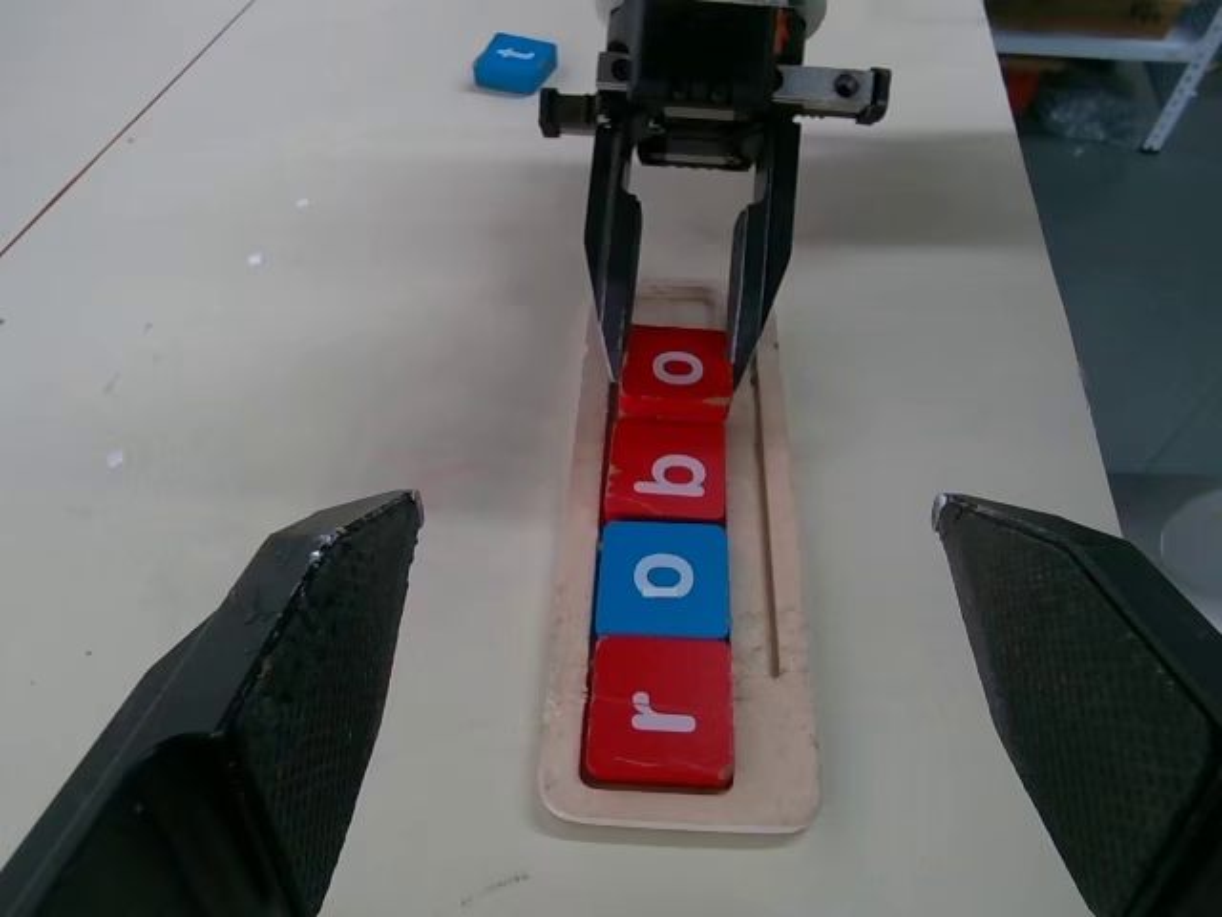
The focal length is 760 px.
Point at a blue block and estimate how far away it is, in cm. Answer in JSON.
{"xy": [516, 60], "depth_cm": 33.4}
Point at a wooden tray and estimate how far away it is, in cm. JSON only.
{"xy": [795, 726], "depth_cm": 16.2}
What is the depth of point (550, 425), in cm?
22.2
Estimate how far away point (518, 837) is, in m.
0.15
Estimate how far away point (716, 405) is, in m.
0.20
